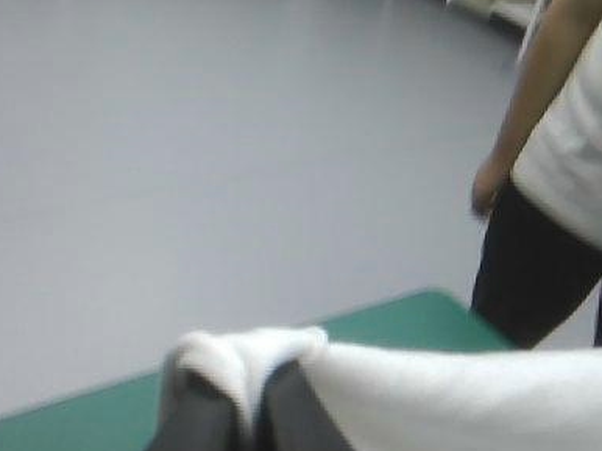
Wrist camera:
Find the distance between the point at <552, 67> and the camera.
~1.245 m
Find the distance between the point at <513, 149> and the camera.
~1.329 m
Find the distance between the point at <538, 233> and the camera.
~1.269 m
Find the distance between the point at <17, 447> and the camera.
~0.782 m
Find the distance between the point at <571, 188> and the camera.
~1.199 m
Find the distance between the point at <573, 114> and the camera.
~1.187 m
